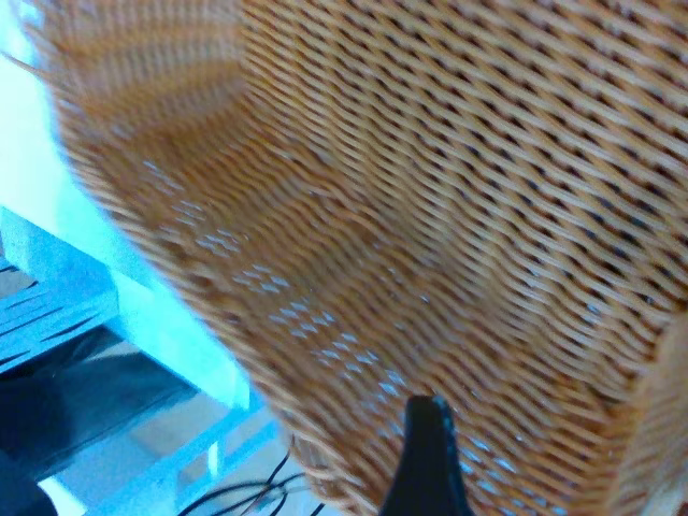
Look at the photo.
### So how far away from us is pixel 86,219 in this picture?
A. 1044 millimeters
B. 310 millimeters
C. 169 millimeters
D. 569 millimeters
D

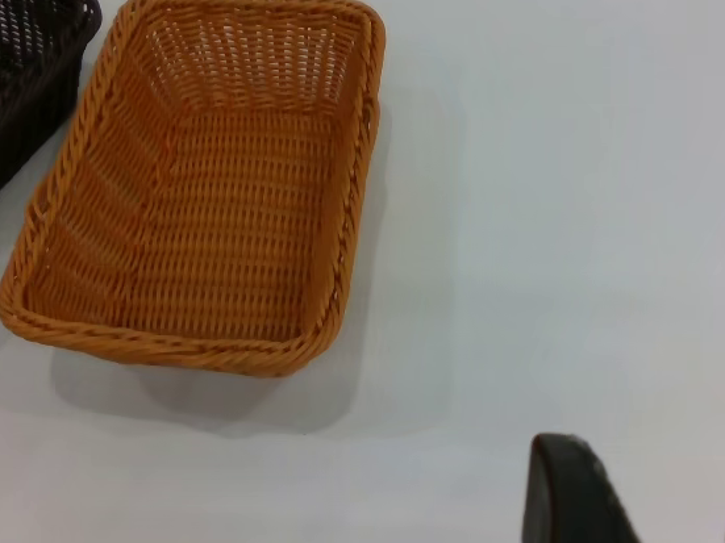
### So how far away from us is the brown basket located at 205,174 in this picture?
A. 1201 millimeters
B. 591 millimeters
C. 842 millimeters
B

